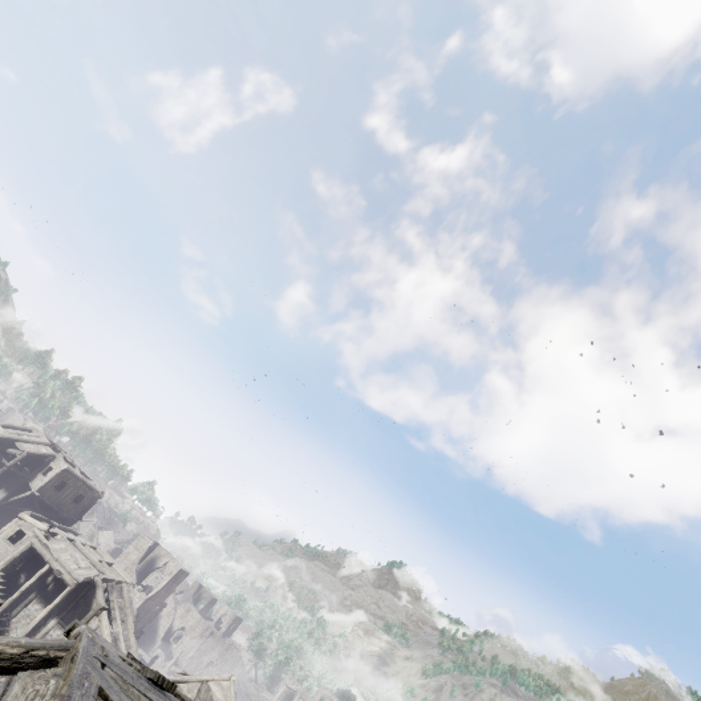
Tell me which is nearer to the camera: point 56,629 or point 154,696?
point 154,696

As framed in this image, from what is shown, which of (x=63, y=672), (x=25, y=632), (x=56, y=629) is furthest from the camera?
(x=56, y=629)

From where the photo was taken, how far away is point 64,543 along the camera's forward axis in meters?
32.9

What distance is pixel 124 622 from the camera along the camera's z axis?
3601cm

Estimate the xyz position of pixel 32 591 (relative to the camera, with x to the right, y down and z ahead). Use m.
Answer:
(-22.39, 17.23, 31.80)

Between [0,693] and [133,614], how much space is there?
38.8 metres

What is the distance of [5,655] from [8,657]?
0.06 metres

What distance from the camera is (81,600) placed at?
3179cm

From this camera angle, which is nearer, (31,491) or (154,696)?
(154,696)

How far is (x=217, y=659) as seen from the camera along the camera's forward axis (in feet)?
254

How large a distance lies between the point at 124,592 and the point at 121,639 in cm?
390

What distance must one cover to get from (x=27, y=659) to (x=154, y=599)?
172ft

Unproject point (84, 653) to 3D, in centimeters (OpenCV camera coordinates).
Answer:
(-405, 469, 681)

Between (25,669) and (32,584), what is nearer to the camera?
(25,669)

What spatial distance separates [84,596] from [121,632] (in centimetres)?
416

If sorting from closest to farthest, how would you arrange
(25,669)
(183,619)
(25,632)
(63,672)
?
(63,672) → (25,669) → (25,632) → (183,619)

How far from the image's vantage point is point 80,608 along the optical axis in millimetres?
31527

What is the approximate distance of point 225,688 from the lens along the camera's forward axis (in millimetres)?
32174

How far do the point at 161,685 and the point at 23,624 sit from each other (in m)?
32.7

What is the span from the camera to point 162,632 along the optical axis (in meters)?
71.2

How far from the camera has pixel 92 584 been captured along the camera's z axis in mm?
32365

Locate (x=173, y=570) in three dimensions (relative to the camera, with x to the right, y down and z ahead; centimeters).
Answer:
(-2192, 2779, 5495)

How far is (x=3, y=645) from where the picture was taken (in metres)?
7.04
